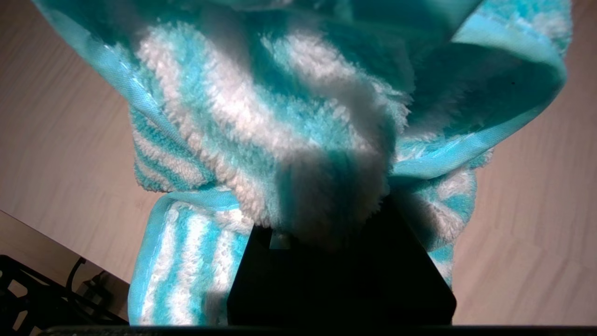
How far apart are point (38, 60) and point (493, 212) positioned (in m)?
0.46

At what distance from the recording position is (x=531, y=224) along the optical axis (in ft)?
0.75

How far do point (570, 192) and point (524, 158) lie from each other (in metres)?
0.04

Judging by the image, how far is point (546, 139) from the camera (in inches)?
9.26

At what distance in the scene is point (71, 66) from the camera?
0.991 feet

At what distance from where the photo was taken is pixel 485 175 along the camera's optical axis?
0.24 meters

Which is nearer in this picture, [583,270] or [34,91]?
[583,270]

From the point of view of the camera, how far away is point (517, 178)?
0.23 meters

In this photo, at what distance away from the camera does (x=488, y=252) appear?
0.23 meters

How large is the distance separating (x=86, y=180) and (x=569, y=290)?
0.41m

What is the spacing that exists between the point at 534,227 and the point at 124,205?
0.34 metres

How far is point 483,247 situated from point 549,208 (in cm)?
5.9

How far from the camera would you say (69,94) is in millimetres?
297

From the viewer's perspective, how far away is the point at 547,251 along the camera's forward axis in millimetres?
224

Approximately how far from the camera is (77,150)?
28.4 centimetres

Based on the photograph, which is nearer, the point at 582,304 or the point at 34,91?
the point at 582,304

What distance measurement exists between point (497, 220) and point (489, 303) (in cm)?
6.2

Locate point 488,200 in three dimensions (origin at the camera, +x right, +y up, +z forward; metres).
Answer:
(0.147, -0.024, 0.234)

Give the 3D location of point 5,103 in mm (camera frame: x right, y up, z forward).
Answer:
(-303, 67, 305)

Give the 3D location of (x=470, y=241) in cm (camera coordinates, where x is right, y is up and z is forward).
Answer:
(13.2, -5.5, 23.1)
